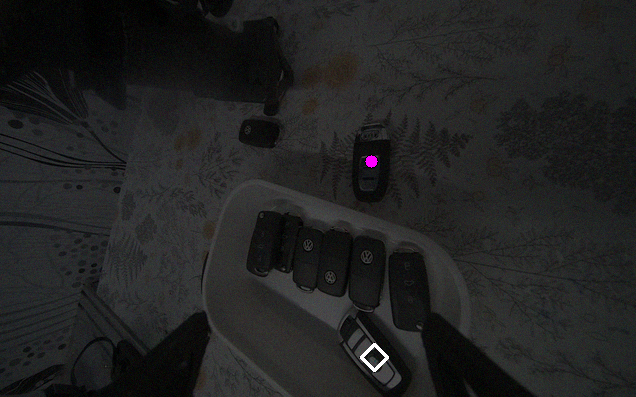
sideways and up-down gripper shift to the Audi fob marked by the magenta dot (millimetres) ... right: 58; up: 15
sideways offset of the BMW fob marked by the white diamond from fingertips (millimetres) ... right: 55
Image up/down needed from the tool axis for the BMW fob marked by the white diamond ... down
